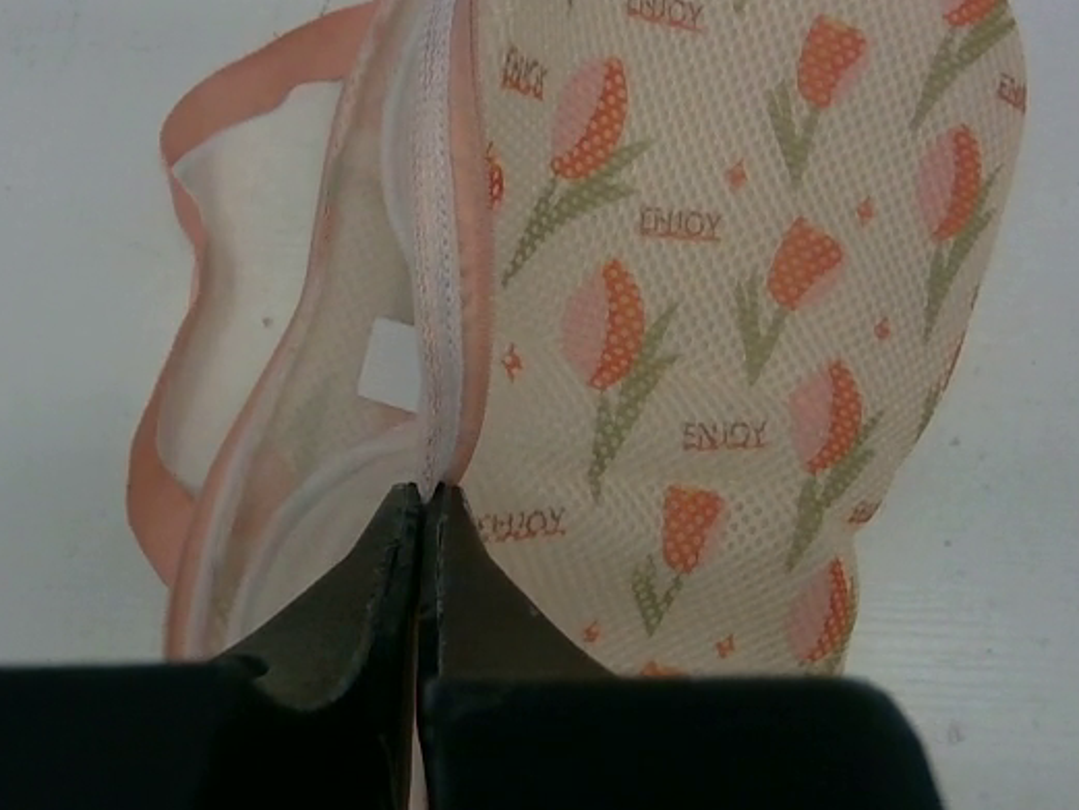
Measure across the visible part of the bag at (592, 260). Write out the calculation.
Actual size ≈ 24.2 cm
Edges: (194, 245), (983, 276)
Size in pixels = √((983 − 194)² + (276 − 245)²) = 790 px
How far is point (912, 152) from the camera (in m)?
0.219
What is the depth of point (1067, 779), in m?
0.237
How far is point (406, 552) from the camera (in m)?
0.109
